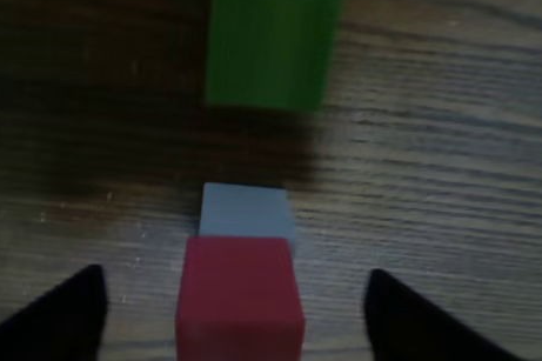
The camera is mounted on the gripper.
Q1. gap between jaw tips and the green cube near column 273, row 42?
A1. 61 millimeters

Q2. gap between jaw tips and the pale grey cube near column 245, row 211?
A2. 23 millimeters

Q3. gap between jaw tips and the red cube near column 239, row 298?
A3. 19 millimeters

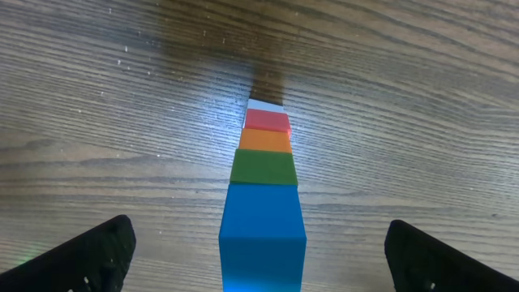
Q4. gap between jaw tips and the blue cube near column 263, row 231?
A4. 13 millimeters

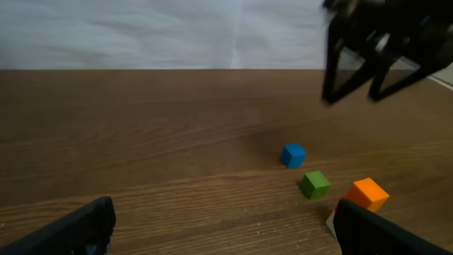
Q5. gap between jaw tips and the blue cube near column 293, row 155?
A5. 280 millimeters

